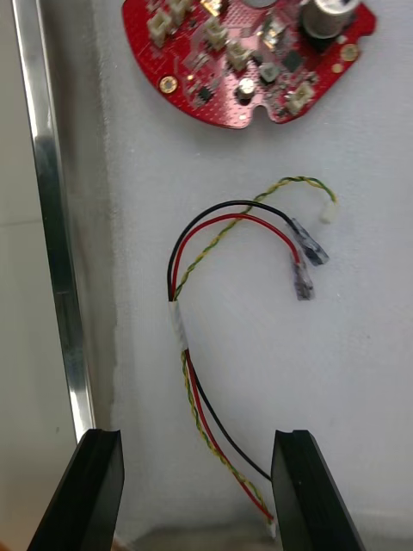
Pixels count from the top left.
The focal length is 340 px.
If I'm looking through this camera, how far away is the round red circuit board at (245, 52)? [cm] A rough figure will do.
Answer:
12
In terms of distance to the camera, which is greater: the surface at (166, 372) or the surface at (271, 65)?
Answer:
surface at (166, 372)
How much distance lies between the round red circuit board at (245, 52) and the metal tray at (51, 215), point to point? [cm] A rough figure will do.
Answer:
10
